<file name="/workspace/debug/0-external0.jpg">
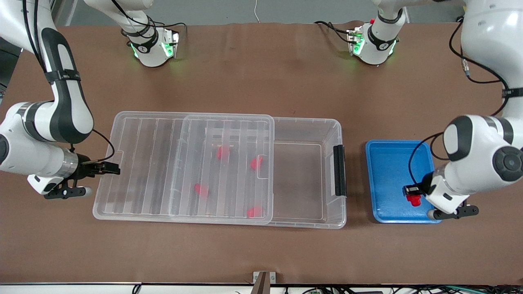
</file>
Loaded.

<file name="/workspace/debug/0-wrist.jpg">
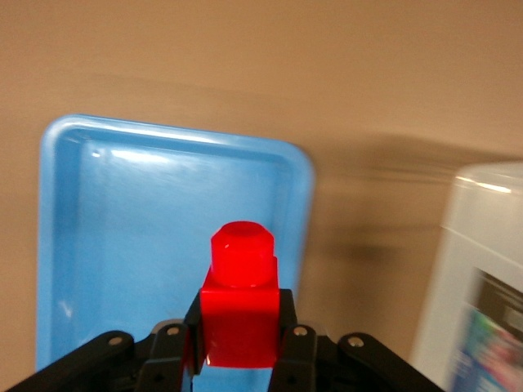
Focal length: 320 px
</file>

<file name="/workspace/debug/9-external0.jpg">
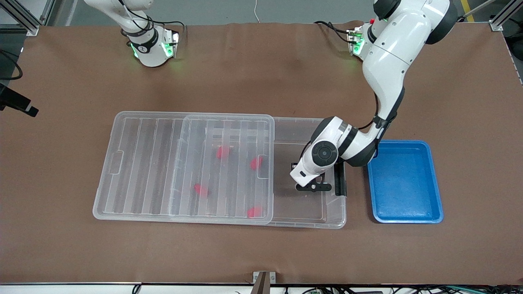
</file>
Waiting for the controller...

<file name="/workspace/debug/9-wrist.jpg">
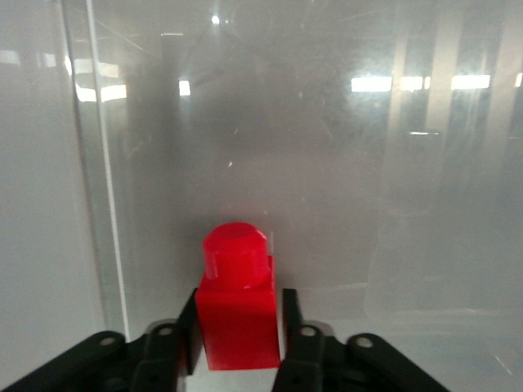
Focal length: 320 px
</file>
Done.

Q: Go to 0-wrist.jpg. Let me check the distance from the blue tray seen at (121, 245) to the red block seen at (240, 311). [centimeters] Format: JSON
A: {"value_cm": 26.6}
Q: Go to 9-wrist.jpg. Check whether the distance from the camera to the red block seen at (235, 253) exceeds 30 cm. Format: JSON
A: {"value": false}
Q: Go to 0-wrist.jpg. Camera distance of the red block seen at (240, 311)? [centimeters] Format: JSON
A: {"value_cm": 12.0}
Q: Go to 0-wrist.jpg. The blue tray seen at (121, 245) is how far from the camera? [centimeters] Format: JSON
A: {"value_cm": 34.2}
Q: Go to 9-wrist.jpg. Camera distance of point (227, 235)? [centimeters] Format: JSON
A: {"value_cm": 12.5}
